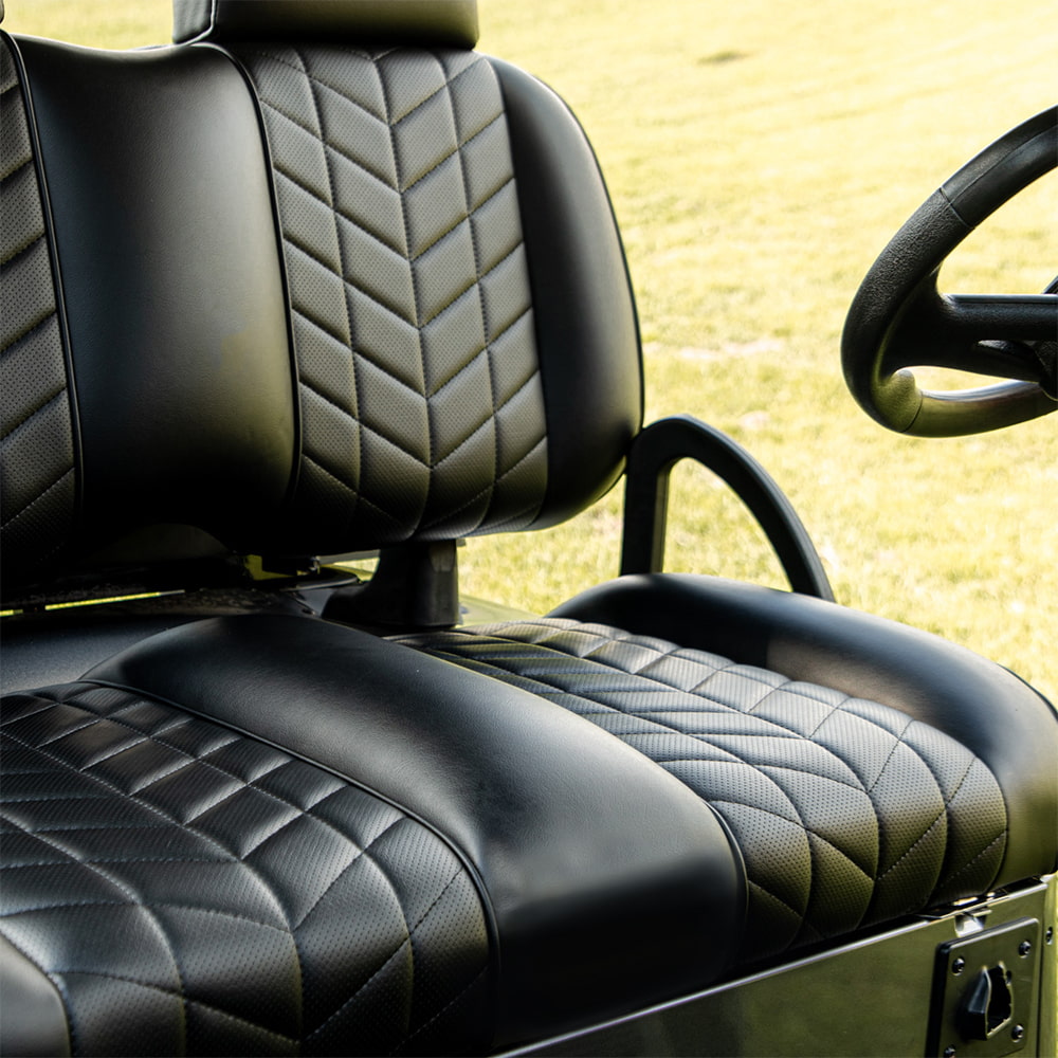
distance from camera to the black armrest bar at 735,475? It's about 141.9 cm away.
